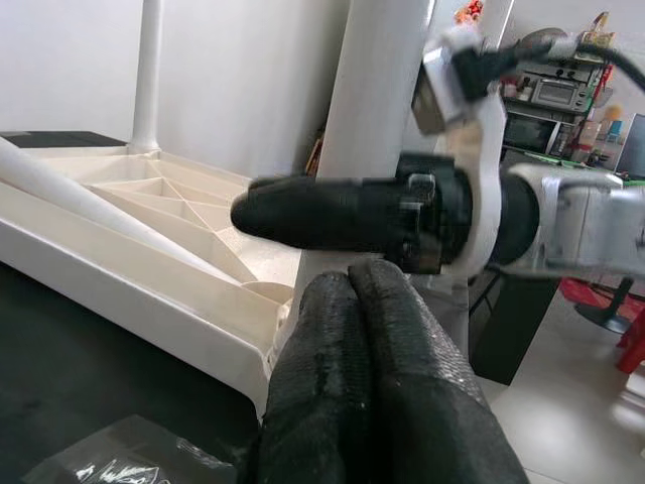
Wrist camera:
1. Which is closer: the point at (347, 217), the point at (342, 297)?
point at (342, 297)
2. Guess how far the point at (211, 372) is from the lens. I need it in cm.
24.0
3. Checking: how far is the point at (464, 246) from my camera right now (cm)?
20.1
